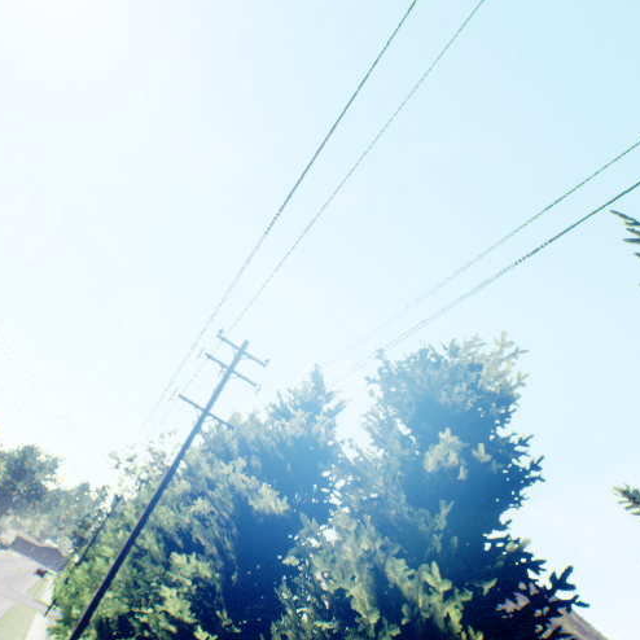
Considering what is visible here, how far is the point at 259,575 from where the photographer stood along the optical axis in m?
9.06

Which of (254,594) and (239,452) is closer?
(254,594)

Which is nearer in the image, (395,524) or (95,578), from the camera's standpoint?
(395,524)

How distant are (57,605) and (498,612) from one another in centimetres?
5397

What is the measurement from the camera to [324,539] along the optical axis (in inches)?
189

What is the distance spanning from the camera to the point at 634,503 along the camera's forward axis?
217cm

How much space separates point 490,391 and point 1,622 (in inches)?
1242

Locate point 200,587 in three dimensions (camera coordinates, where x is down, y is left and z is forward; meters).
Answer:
(5.64, 2.52, 8.39)

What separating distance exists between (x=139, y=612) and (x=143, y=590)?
15.9ft

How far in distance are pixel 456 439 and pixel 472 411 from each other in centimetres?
59

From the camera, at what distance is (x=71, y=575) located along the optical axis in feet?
107

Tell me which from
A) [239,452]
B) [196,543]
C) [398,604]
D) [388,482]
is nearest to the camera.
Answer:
[398,604]

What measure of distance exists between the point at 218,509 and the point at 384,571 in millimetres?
7006

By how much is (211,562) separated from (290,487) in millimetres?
2437

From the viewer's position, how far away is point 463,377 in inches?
251

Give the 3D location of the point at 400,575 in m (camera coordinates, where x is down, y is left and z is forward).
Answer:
(2.62, -0.81, 4.21)

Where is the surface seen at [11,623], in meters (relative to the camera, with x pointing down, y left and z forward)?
(18.52, 18.75, 23.48)

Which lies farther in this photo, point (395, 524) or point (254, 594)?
point (254, 594)

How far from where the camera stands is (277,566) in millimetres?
8740

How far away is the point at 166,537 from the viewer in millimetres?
13113

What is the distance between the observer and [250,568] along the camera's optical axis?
9.21 metres

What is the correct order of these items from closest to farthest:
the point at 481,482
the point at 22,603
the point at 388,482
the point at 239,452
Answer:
the point at 481,482
the point at 388,482
the point at 239,452
the point at 22,603

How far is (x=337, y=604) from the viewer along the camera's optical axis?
4.42 meters
